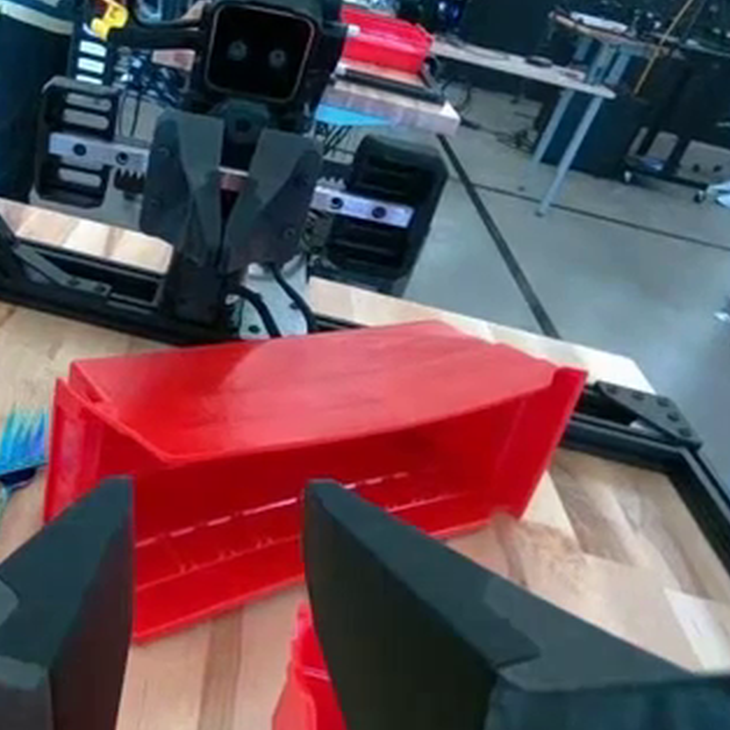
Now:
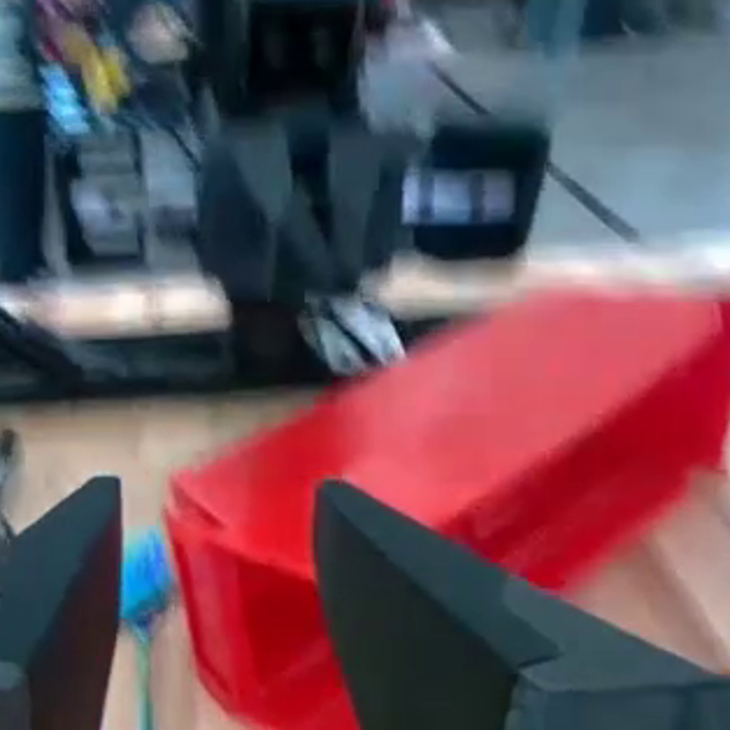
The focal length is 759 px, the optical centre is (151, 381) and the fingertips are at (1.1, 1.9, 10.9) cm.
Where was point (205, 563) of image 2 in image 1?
[78, 426]
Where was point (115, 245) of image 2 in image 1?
[78, 175]
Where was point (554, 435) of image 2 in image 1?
[383, 422]
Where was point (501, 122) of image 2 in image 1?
[412, 158]
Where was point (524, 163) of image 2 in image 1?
[420, 202]
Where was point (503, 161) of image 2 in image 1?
[403, 195]
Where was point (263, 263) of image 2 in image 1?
[181, 224]
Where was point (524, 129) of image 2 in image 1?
[424, 166]
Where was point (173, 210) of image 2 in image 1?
[129, 159]
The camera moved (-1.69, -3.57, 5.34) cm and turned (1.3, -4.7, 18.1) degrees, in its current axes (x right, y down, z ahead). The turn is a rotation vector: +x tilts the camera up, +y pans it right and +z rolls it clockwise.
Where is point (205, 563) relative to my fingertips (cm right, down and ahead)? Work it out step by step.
In image 1: (78, 426)
Lens distortion: small
With the camera's turn undone = (78, 426) rotated by (-1.3, 4.7, -18.1) degrees = (160, 454)
Parallax in y = 454 - 563 = -109 px
Pixels from centre = 454 - 381 = 73 px
Depth = (focal length * move down - pixels from centre * move ahead) / parallax = (759 * (-3.57) - 73 * 5.34) / (-109) = (-2709.63 - 389.82) / (-109) = -3099.45 / (-109) = 28.4 cm
Right of the camera = (x - centre x) * depth / focal length = (205 - 151) * 28.4 / 759 = 2.0 cm
Down from the camera = (y - centre y) * depth / focal length = (563 - 381) * 28.4 / 759 = 6.8 cm
From the fingertips = (right, down, depth) - fingertips = (2.0, 6.8, 28.4) - (1.1, 1.9, 10.9) = (0.9, 4.9, 17.5) cm
If I closed now, would that point be between the fingertips? no
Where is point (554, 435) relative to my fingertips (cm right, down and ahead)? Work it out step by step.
In image 1: (383, 422)
Lens distortion: small
With the camera's turn undone = (383, 422) rotated by (-1.3, 4.7, -18.1) degrees = (456, 354)
Parallax in x = 456 - 554 = -98 px
Pixels from centre = 456 - 151 = 305 px
Depth = (focal length * move right - pixels from centre * move ahead) / parallax = (759 * (-1.69) - 305 * 5.34) / (-98) = (-1282.71 - 1628.7) / (-98) = -2911.41 / (-98) = 29.7 cm
Right of the camera = (x - centre x) * depth / focal length = (554 - 151) * 29.7 / 759 = 15.8 cm
Down from the camera = (y - centre y) * depth / focal length = (435 - 381) * 29.7 / 759 = 2.1 cm
From the fingertips = (right, down, depth) - fingertips = (15.8, 2.1, 29.7) - (1.1, 1.9, 10.9) = (14.7, 0.2, 18.8) cm
If I closed now, would that point be between the fingertips? no
